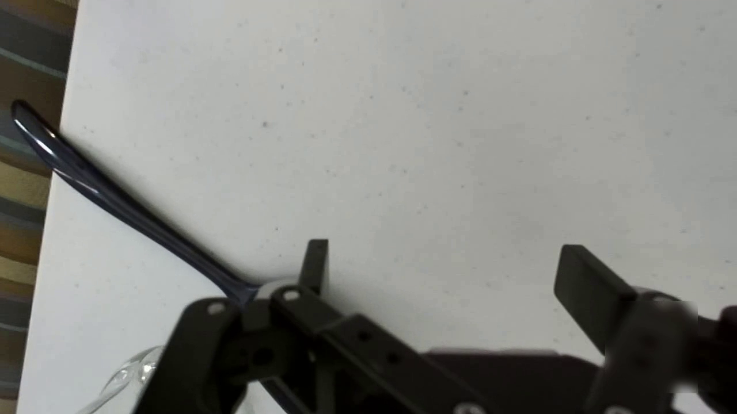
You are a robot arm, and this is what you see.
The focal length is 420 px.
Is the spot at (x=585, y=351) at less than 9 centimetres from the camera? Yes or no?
no
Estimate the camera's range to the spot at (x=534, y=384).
It's 8.7 centimetres away.
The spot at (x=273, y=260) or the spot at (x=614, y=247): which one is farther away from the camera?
That's the spot at (x=273, y=260).
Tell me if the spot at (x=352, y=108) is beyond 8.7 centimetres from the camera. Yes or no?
yes
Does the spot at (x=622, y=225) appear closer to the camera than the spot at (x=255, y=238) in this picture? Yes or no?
yes
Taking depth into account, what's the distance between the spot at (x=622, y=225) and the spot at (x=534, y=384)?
I'd say 11.4 centimetres.
